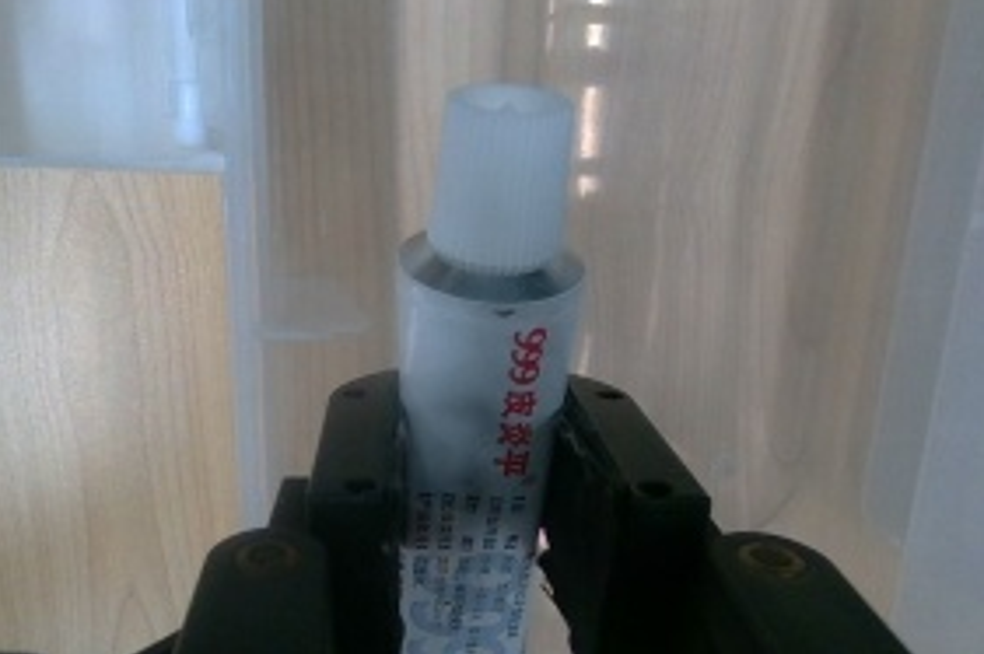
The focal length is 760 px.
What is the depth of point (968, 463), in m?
0.27
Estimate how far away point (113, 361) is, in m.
0.22
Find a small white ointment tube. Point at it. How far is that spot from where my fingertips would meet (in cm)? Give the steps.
Where the fingertips would meet: pixel (458, 449), depth: about 11.2 cm
Small white ointment tube: pixel (492, 389), depth: about 8.7 cm
Ahead = object depth - fingertip depth = 8.7 - 11.2 = -2.5 cm
Right of the fingertips: about 0.2 cm
Down from the fingertips: about -0.8 cm
Total distance = sqrt(ahead^2 + right^2 + down^2) = sqrt((-2.5)^2 + 0.2^2 + (-0.8)^2) = 2.6 cm
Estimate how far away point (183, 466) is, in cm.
23.3
